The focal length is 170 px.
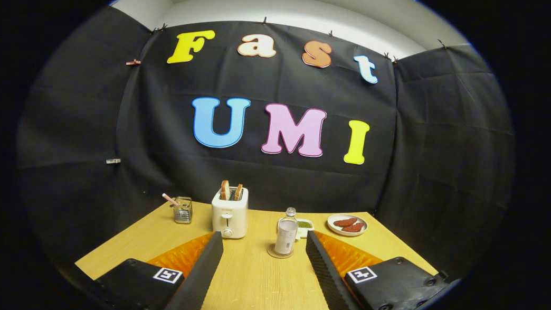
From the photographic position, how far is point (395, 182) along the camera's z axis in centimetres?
106.0

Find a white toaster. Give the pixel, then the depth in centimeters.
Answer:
[230, 213], 52.7 centimeters

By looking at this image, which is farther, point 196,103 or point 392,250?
point 196,103

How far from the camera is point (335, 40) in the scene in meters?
0.976

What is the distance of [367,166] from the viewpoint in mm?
1070

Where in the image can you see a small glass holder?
(183,209)

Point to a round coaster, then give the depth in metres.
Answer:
[278,253], 0.485 metres

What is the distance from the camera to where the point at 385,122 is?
1080 millimetres

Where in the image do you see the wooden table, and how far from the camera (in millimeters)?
(253, 288), 315 millimeters

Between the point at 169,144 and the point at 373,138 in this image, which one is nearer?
the point at 169,144

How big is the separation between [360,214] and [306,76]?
1004mm

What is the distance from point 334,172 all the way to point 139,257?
108.0 centimetres

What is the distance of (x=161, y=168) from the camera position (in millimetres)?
826

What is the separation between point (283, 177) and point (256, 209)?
0.857 ft

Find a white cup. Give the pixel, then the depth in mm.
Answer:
(283, 225), 471 mm

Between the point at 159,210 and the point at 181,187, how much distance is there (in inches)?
9.16

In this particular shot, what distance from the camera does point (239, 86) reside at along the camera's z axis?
0.885 m

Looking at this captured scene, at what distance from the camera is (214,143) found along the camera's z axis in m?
0.874

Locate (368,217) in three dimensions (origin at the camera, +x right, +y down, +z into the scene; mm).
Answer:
(534, 398, 825)

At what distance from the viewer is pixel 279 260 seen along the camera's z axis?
0.457 metres

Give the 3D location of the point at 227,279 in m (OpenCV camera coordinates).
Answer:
(-0.128, 0.388, 0.338)

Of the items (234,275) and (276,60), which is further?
(276,60)
